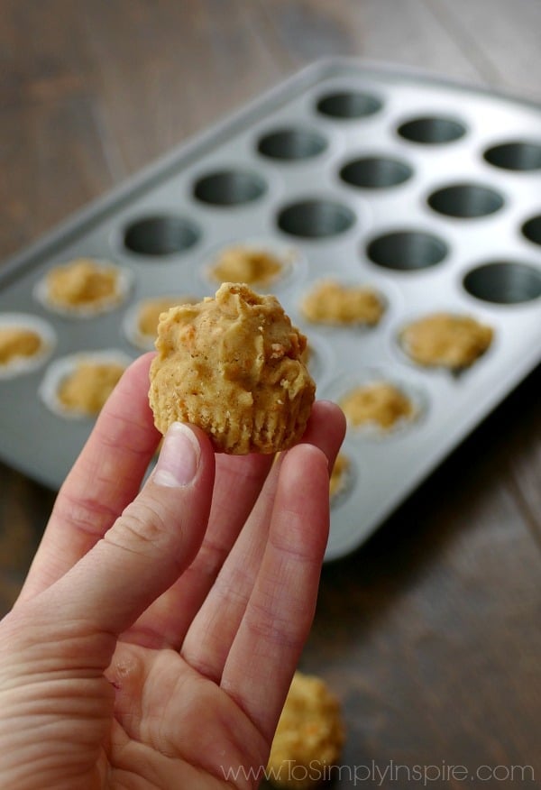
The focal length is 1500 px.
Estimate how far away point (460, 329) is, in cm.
64.8
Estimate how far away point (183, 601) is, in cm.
48.2
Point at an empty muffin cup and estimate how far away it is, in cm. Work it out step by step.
Location: (407, 250)
Edges: (367, 251), (447, 250)
Apparent span = sqrt((447 - 367)^2 + (251 - 250)^2) = 80 px
Real span: about 3.9 cm
Distance from the camera = focal length * real span / apparent span = 1500 * 3.9 / 80 = 73.1 cm
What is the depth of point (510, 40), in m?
0.934
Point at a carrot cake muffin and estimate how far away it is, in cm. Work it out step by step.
Location: (232, 372)
Edges: (169, 311), (298, 437)
Apparent span = sqrt((298 - 169)^2 + (437 - 311)^2) = 180 px
Real span: about 5.2 cm
Distance from the camera = focal length * real span / apparent span = 1500 * 5.2 / 180 = 43.3 cm
